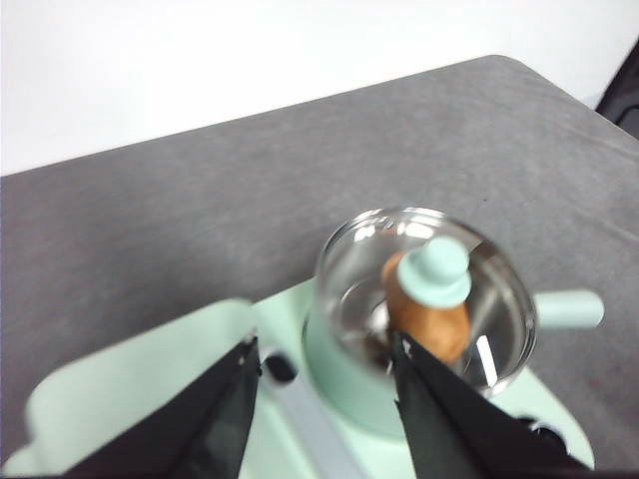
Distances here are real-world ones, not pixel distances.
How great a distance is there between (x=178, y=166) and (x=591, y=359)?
1.710ft

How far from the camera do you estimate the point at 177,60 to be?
54.2 centimetres

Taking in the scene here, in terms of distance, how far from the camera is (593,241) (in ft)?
1.952

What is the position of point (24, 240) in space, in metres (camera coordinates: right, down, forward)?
(-0.313, 0.001, 0.471)

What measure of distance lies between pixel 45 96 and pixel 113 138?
92 millimetres

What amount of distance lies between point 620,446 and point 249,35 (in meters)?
0.602

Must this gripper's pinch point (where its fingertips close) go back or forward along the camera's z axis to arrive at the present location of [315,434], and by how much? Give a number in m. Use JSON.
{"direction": "forward", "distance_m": 0.142}

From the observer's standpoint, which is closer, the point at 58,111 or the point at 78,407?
the point at 78,407

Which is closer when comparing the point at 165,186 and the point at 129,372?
the point at 129,372

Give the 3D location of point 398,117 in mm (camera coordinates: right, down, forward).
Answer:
(113, -193, 713)

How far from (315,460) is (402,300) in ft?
0.388

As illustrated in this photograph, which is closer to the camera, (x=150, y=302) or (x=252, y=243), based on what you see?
(x=150, y=302)

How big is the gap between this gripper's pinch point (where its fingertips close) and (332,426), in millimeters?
167

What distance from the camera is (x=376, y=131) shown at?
0.680m

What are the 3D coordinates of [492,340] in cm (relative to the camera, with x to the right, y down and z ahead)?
(12.4, 7.6, 34.1)

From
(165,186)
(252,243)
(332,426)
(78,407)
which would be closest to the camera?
(332,426)

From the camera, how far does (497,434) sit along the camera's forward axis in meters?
0.074

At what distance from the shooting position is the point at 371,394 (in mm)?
289

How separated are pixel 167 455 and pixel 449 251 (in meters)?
0.245

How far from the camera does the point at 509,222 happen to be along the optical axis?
59.6 centimetres

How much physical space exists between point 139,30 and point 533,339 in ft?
1.605

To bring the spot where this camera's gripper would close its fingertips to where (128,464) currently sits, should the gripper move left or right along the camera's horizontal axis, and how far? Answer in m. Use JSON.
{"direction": "left", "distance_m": 0.032}

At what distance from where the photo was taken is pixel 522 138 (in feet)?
2.388

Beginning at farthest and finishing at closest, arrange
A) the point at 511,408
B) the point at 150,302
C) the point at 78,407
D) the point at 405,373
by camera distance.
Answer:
the point at 150,302, the point at 511,408, the point at 78,407, the point at 405,373

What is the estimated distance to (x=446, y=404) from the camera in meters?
0.083

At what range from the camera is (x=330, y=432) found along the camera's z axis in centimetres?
26.6

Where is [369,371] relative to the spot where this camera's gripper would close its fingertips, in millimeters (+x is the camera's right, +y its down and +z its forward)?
(25, 51, 155)
